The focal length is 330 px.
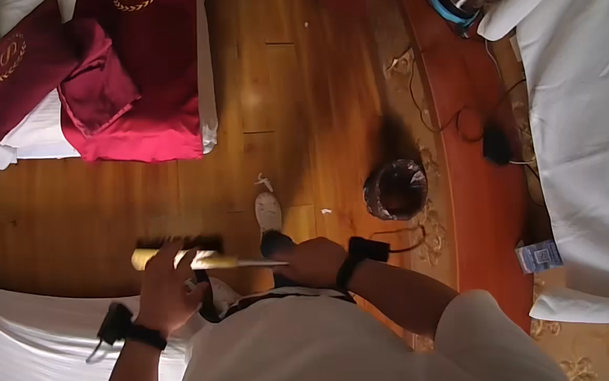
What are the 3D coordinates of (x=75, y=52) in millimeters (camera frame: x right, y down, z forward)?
(-754, -440, 804)

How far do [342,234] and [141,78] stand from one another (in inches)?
41.85

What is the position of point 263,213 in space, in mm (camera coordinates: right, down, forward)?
(-170, 95, 1343)

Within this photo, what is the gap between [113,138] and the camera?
0.952 meters

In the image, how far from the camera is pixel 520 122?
31.82 inches

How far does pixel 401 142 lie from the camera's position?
4.767ft

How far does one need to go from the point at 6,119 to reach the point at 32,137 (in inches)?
5.48

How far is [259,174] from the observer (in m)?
1.435

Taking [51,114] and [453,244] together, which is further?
[51,114]

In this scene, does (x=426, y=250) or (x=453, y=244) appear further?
(x=426, y=250)

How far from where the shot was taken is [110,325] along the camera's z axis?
0.415m

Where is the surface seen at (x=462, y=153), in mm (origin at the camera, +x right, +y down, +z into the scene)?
(427, -84, 796)

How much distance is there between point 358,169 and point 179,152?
830 millimetres

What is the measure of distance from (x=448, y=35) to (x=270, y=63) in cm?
92.4

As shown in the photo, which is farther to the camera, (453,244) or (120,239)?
(120,239)

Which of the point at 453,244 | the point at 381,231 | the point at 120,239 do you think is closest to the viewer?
the point at 453,244

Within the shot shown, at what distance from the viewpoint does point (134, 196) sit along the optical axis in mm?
1312

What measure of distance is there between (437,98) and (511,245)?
1.570 ft

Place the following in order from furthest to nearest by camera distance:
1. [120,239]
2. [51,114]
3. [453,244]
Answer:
[120,239]
[51,114]
[453,244]

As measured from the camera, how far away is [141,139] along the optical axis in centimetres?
99.3

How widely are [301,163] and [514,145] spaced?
933 millimetres

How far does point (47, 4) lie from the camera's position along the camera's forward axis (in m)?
0.780

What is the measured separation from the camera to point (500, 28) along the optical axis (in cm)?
64.7
